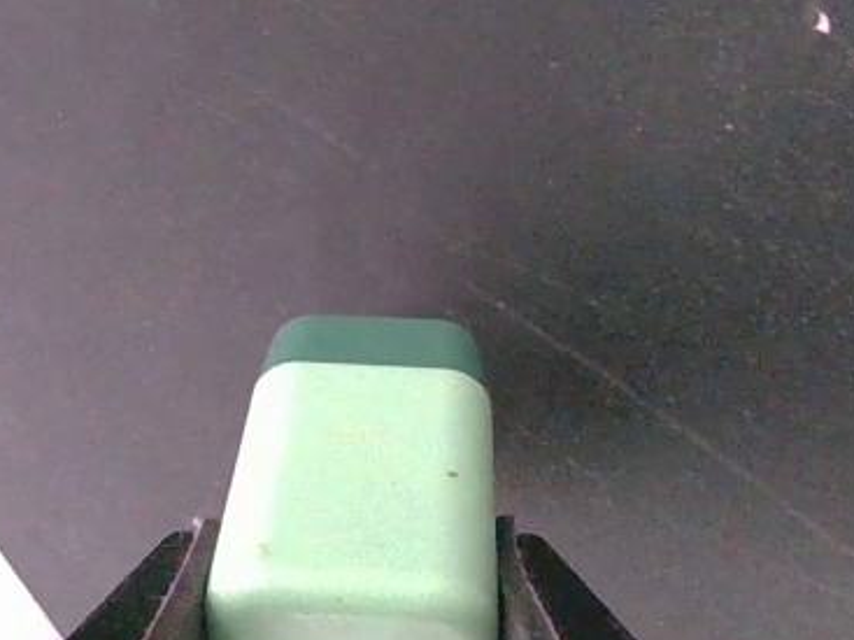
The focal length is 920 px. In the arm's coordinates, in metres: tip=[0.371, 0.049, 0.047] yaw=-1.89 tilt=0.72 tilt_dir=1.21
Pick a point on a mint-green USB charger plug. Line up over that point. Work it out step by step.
Mint-green USB charger plug: at (352, 541)
Spot straight below the gripper: (354, 579)
Gap right in the image: about 0.006 m
Gap up in the image: about 0.013 m
Image right, in the arm's axes = (cos(yaw), sin(yaw)) = (cos(-1.89), sin(-1.89)) = (-0.314, -0.949)
Image up, in the arm's axes = (-sin(yaw), cos(yaw)) = (0.949, -0.314)
Move = gap right * image right + gap up * image up = 0.006 * (-0.314, -0.949) + 0.013 * (0.949, -0.314) = (0.010, -0.010) m
Goal = tip + move = (0.371, 0.049) + (0.010, -0.010) = (0.381, 0.039) m
Distance to move = sqrt(0.010^2 + (-0.010)^2) = 0.014 m
Lined up to begin with (within 0.02 m)? 0.014 < 0.02, so yes
